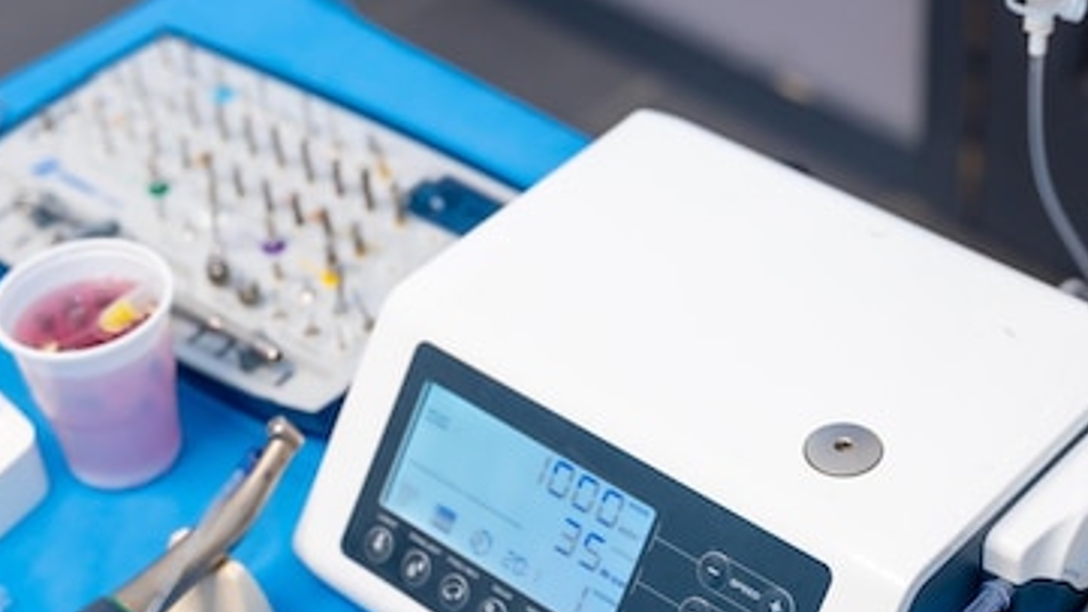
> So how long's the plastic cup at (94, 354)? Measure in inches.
Roughly 3.4 inches
